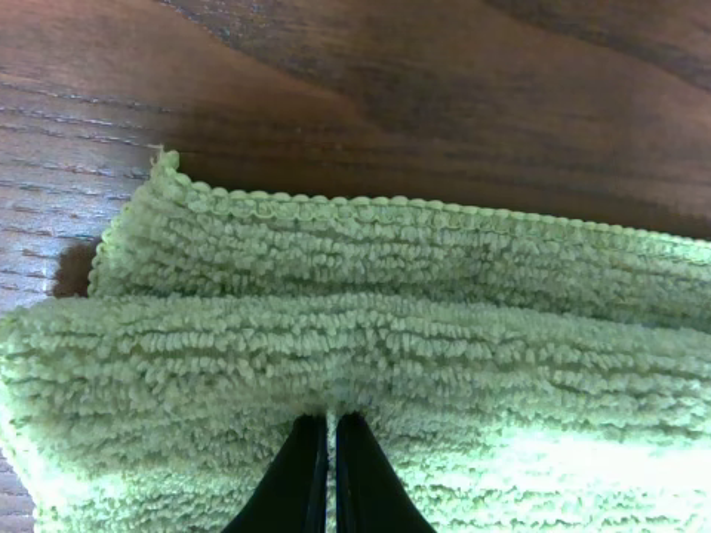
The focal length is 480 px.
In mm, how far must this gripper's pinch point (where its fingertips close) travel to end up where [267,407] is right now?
20

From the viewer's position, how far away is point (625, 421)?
8.9 centimetres

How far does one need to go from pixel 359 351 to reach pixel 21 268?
0.193ft

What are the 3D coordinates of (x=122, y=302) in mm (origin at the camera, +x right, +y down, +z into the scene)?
(-37, 6, 74)

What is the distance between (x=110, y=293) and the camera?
77 millimetres

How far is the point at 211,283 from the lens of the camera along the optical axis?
7.9cm

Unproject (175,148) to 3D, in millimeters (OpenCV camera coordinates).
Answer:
(-29, -19, 75)

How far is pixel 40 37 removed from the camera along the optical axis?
6.8cm

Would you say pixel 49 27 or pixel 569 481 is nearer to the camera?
pixel 49 27

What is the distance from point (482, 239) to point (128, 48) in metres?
0.065

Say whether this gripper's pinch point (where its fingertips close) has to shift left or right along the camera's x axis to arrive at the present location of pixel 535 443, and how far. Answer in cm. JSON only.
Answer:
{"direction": "right", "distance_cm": 3.9}

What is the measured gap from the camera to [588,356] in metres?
0.086

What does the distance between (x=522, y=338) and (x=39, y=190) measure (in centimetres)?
8.4

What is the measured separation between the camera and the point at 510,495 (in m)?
0.101

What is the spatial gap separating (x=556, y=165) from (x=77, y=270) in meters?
0.085

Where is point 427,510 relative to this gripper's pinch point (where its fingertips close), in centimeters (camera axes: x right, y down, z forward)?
(2.1, 1.7, 0.5)

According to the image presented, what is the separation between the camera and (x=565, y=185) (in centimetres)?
8.8

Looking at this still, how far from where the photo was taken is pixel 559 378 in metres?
0.085

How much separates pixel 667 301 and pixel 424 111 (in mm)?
61

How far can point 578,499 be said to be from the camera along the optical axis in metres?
0.106

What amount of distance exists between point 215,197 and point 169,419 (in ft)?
0.121

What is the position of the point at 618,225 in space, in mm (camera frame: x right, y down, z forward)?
(48, -7, 90)

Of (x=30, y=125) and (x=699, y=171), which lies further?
(x=699, y=171)
